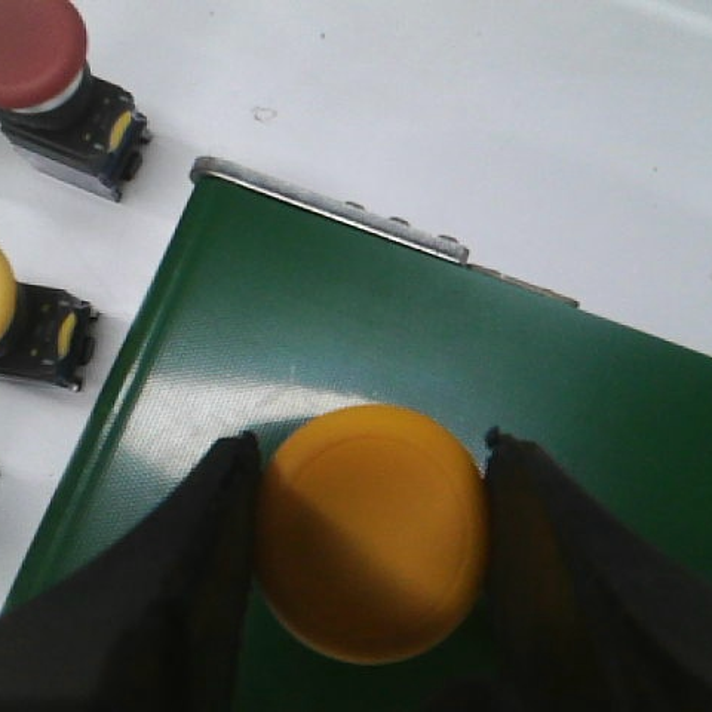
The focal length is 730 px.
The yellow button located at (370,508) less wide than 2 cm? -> nope
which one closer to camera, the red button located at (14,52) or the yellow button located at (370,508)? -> the yellow button
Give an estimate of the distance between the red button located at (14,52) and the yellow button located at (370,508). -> 16.1 cm
